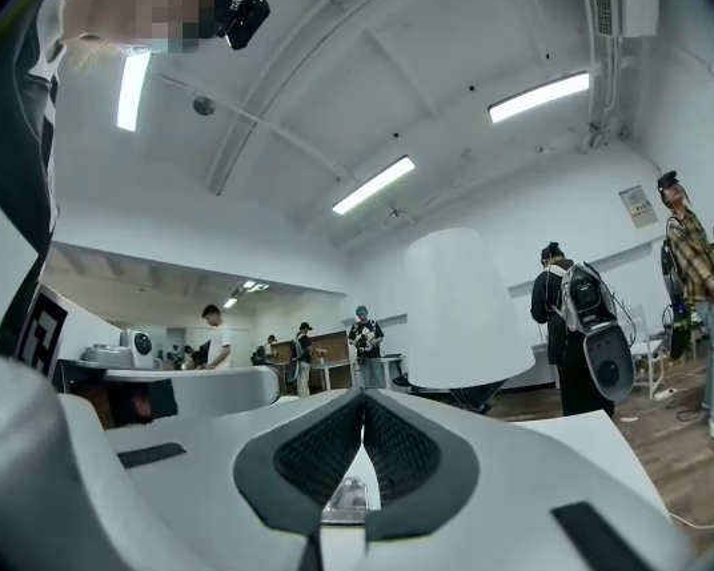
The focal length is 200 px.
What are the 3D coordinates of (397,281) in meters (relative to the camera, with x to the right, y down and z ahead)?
(0.739, -0.072, 3.602)

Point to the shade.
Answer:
(465,308)

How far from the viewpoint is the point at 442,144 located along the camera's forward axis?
2184 mm

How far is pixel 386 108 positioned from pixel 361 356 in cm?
328.4

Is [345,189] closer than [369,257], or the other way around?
[345,189]

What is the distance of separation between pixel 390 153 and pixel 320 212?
60.01 inches

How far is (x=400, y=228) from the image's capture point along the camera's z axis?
365.1cm

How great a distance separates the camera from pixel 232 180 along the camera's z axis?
2412mm

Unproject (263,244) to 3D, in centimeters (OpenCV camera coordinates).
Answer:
(-147.3, -64.3, 296.8)

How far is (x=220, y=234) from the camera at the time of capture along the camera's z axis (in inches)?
98.56

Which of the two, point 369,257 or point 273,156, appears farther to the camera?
point 369,257

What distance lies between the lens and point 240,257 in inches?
104.66

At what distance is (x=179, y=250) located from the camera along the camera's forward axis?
81.22 inches

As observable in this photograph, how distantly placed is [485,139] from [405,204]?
159.4cm

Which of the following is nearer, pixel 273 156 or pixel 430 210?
pixel 273 156

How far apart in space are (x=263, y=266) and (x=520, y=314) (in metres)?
3.743

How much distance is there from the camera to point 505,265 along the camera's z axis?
2.400 m

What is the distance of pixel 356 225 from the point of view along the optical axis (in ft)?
12.333
